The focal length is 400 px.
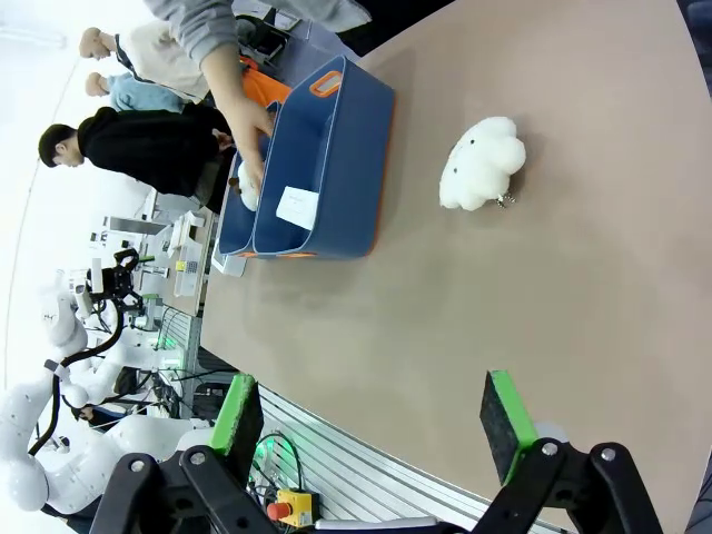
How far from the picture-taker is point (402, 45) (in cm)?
55.5

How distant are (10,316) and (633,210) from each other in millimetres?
5047

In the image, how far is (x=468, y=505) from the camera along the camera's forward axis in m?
0.451

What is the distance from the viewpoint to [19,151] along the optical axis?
3.278 m

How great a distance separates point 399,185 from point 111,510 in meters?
0.475

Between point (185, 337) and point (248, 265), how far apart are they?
117.9 centimetres

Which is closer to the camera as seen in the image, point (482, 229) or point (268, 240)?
point (482, 229)

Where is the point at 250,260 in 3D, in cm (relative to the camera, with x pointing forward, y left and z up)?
(89.2, 24.0, 3.2)

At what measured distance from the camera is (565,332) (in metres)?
0.293

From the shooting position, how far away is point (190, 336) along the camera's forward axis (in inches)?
70.35

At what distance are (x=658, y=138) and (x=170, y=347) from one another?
2.230 meters

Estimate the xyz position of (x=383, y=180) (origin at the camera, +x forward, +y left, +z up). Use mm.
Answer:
(529, -36, 126)

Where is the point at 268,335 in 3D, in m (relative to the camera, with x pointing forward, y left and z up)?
(0.741, 0.166, -0.114)

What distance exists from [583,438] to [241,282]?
0.795 metres

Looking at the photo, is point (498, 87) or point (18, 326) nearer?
point (498, 87)

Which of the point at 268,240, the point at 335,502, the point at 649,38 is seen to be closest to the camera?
the point at 649,38

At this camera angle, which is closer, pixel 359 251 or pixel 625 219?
pixel 625 219

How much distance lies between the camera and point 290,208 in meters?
0.556

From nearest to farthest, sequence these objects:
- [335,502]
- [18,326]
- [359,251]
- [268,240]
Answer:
[359,251] < [268,240] < [335,502] < [18,326]

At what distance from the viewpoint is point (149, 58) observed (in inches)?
57.23

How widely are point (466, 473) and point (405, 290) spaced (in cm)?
21.4

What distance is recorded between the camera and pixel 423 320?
0.428 m

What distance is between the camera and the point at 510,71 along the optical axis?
0.377 metres
